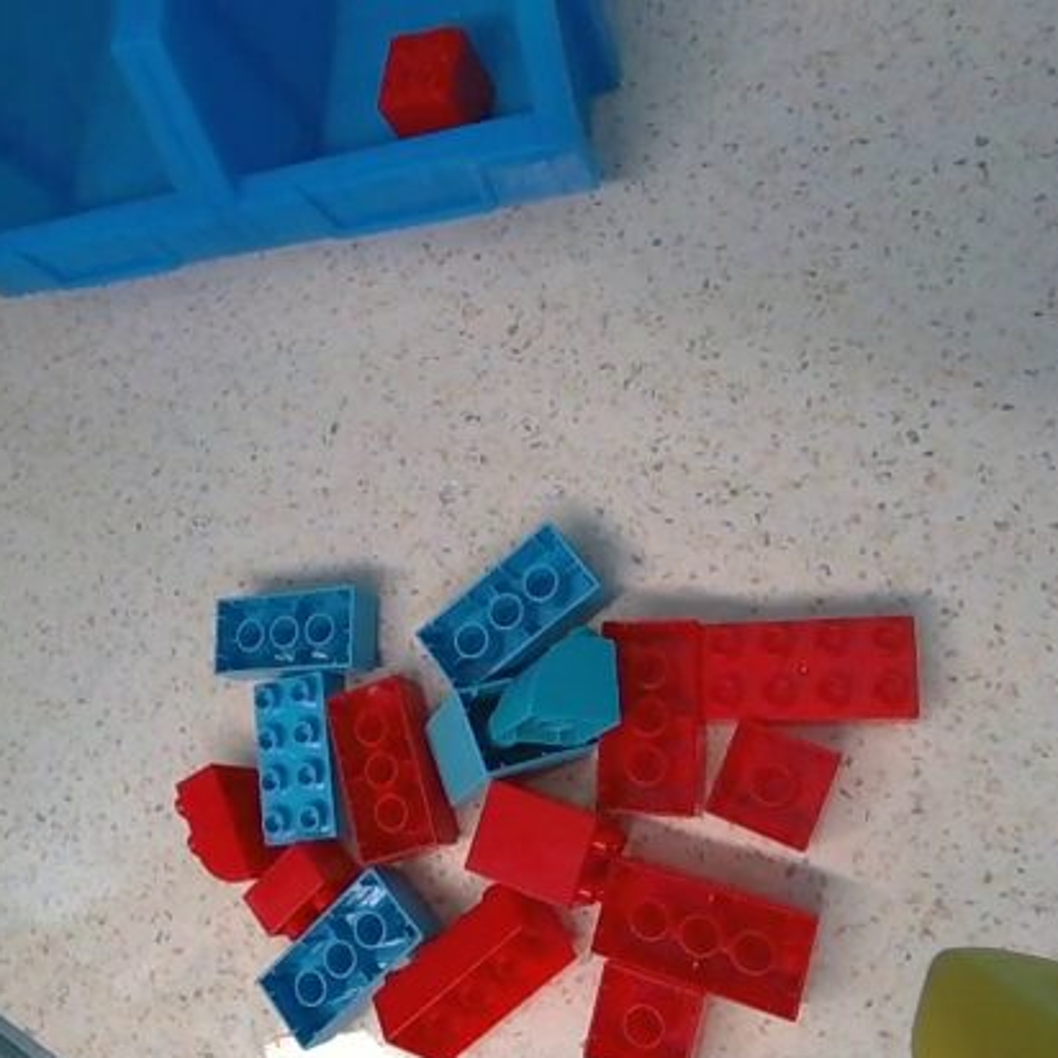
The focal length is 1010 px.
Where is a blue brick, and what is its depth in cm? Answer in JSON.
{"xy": [322, 982], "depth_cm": 36.0}
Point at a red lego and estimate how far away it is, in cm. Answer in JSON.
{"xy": [486, 964], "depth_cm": 32.5}
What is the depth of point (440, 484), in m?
0.403
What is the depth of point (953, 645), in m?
0.313
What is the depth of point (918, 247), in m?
0.340
